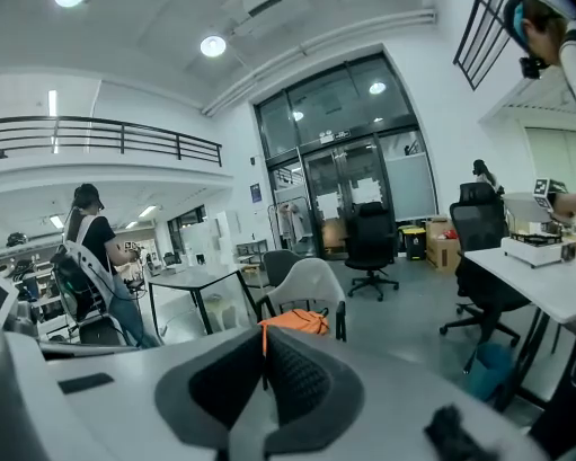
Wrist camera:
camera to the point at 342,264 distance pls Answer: approximately 343.5 centimeters
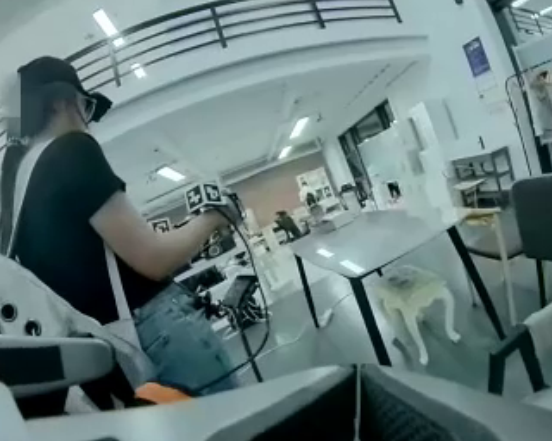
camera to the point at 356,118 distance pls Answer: approximately 469.7 centimeters
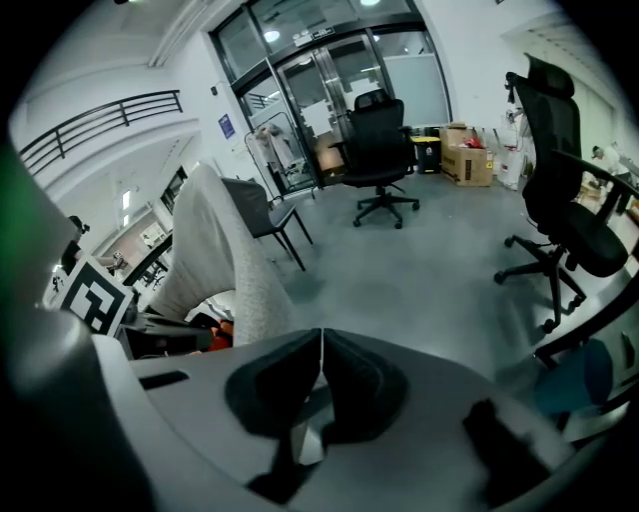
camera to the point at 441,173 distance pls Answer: approximately 178.3 centimeters
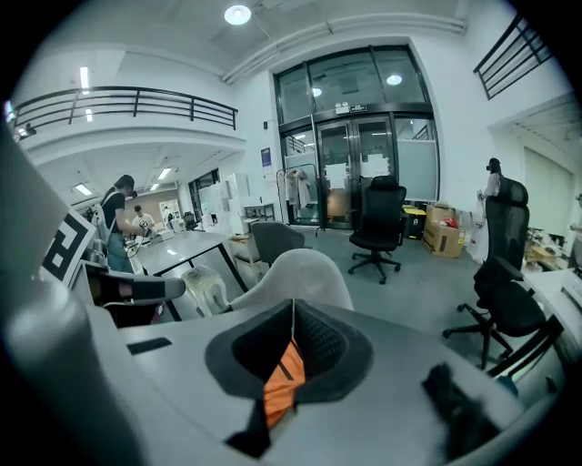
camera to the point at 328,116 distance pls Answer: approximately 238.8 centimeters
